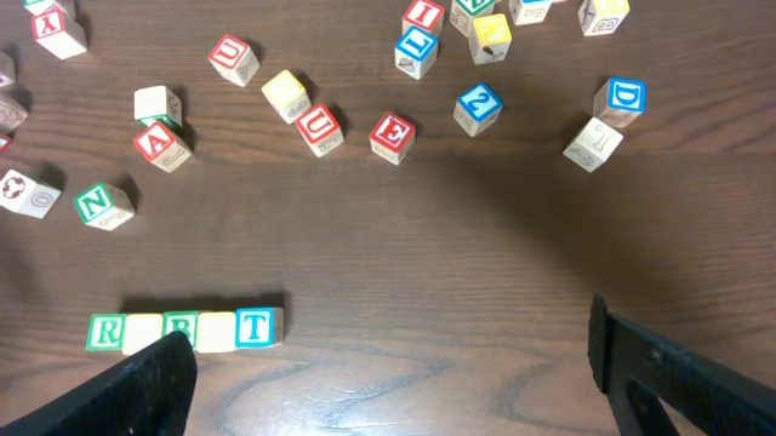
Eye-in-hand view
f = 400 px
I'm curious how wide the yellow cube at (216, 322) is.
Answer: 3.1 cm
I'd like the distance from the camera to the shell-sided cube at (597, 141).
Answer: 33.1 cm
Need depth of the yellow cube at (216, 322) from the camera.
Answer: 30.9 cm
